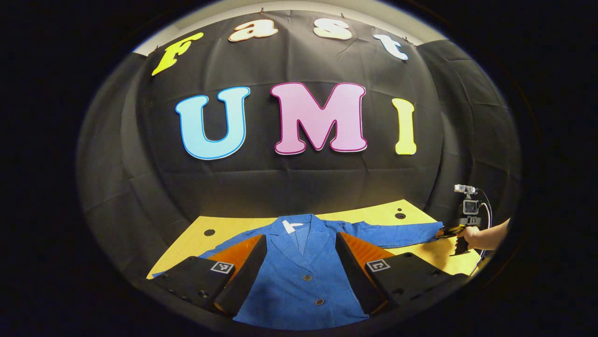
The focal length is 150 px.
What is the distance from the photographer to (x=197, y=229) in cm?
53.7

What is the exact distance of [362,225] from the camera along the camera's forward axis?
57.5 cm

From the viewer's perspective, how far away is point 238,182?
622 millimetres

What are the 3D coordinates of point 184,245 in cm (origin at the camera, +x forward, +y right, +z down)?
(40.4, -46.3, 33.6)

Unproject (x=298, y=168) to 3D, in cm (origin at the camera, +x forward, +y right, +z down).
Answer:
(61.9, 0.2, -1.9)

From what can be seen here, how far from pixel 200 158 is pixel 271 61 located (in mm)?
557

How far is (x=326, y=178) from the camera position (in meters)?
0.643

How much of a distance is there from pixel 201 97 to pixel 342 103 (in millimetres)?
589

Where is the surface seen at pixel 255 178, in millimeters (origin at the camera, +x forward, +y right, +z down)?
(624, -185, 31)

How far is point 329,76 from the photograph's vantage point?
0.461m

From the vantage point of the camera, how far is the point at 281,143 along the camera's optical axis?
0.573m

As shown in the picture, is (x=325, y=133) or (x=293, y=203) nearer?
(x=325, y=133)

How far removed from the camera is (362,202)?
708 mm

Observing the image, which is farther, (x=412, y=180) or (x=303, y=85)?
(x=412, y=180)

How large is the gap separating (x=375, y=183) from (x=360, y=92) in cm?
47.3

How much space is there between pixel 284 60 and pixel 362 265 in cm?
68.4

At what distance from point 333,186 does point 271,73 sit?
611 millimetres

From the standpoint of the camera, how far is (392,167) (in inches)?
24.15

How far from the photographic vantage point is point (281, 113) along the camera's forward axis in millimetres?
526

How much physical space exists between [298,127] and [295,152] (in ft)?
0.369
